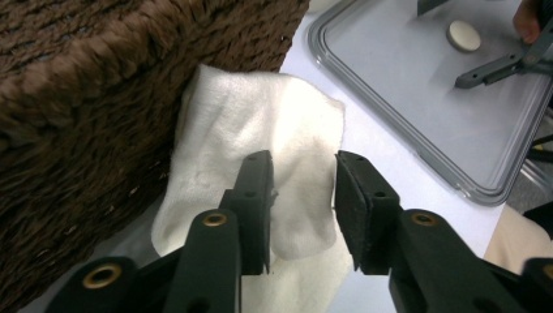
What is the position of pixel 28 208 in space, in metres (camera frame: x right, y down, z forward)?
(-0.062, 0.013, 0.070)

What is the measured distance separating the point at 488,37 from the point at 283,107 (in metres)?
0.303

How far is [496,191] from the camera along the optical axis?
8.44 inches

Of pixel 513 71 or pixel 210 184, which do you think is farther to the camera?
pixel 513 71

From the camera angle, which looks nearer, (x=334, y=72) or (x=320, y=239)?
(x=320, y=239)

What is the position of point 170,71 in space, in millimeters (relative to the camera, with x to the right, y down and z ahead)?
(-28, -22, 74)

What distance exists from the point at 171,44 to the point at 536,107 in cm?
33.9

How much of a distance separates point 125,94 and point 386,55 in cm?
23.0

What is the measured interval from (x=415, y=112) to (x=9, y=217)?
0.241 m

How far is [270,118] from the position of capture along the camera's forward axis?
97 millimetres

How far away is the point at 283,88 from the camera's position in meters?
0.100

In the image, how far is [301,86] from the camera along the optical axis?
0.346 feet

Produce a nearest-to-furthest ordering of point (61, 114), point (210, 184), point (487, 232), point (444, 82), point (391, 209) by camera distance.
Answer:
point (61, 114) < point (391, 209) < point (210, 184) < point (487, 232) < point (444, 82)

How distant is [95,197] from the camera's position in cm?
10.7

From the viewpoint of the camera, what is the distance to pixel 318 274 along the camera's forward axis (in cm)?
16.4

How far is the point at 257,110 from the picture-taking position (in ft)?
0.300

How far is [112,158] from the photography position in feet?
0.295

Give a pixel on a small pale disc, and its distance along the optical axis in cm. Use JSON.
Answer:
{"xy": [464, 35], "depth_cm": 27.3}

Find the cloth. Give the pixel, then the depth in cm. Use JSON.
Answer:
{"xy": [261, 123], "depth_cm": 9.4}
